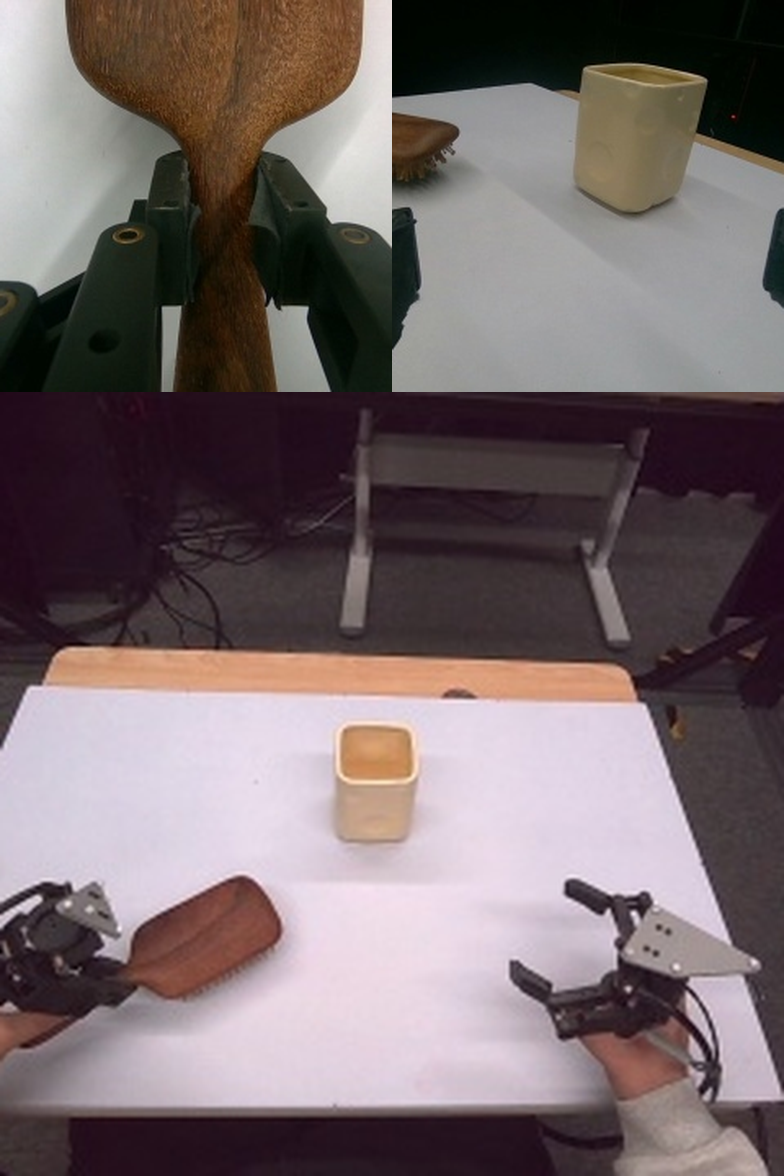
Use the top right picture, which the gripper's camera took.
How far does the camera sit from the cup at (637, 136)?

265 millimeters

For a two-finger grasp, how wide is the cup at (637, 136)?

97 millimeters

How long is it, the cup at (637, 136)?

138 millimeters

